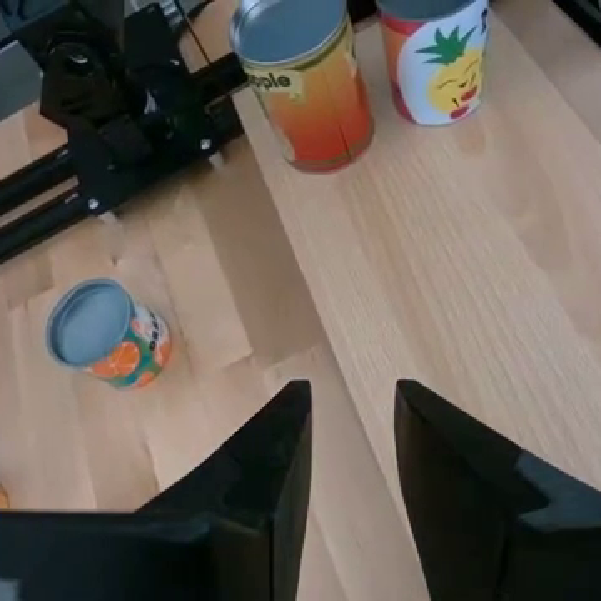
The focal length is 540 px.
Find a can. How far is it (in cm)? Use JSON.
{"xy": [289, 34], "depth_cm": 28.9}
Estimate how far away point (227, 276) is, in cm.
41.1
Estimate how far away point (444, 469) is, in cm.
7.6
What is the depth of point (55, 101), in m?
0.370
